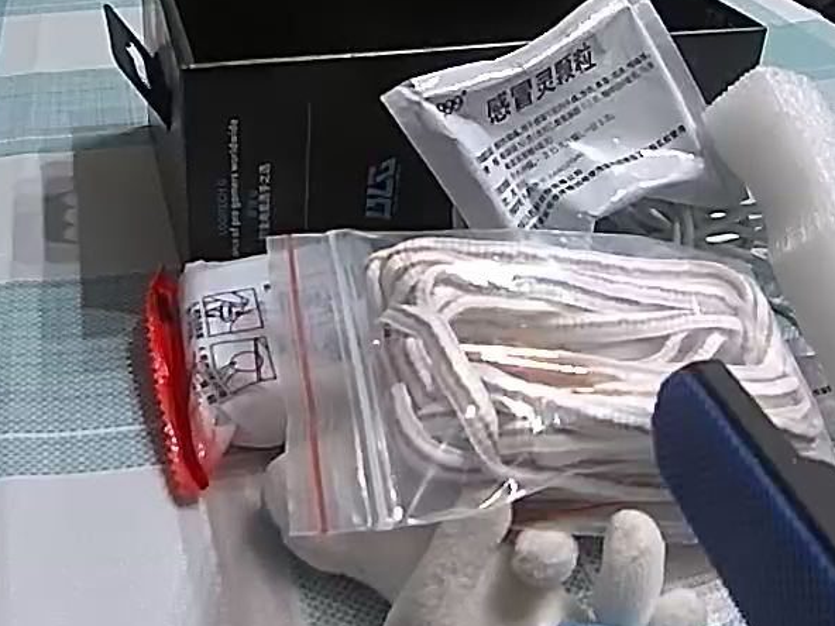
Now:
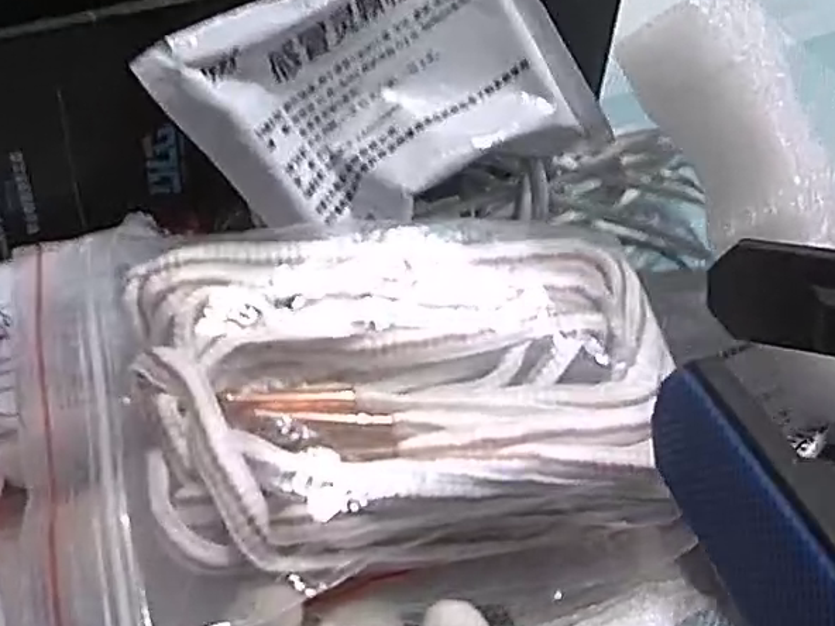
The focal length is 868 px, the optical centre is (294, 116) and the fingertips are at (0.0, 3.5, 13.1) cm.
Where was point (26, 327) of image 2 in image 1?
[280, 295]
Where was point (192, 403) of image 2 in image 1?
[437, 343]
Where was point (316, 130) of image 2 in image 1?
[518, 166]
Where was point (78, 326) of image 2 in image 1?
[331, 291]
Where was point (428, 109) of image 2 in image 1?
[605, 157]
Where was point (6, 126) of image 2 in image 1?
[257, 141]
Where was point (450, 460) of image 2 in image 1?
[633, 399]
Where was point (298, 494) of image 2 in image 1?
[521, 412]
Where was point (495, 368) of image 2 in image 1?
[660, 349]
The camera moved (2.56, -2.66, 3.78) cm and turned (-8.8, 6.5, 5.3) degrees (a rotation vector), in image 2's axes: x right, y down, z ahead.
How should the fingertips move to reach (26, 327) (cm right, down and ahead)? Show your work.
Same point in image 1: (280, 295)
Lens distortion: too large to triangulate
Depth by eye ≈ 16.2 cm
Right of the camera ≈ -5.3 cm
Down from the camera ≈ 4.2 cm
Offset = (right, down, depth) - fingertips = (-5.3, 4.2, 16.2) - (0.0, 3.5, 13.1) = (-5.3, 0.7, 3.1) cm
Would the fingertips close on that exact spot? no
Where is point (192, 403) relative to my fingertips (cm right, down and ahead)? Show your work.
Same point in image 1: (437, 343)
Lens distortion: small
Without the rotation = (437, 343) rotated by (8.8, -6.5, -5.3) degrees = (348, 194)
Disparity in y = 194 - 403 = -209 px
Pixels from centre = 194 - 116 = 78 px
Depth = (focal length × move down - pixels from centre × move ahead) / disparity = (868 × (-2.66) - 78 × 3.78) / (-209) = (-2308.88 - 294.84) / (-209) = -2603.72 / (-209) = 12.5 cm
Right of the camera ≈ -1.5 cm
Down from the camera ≈ 4.3 cm
Offset = (right, down, depth) - fingertips = (-1.5, 4.3, 12.5) - (0.0, 3.5, 13.1) = (-1.5, 0.8, -0.6) cm
Would the fingertips close on that exact spot? yes
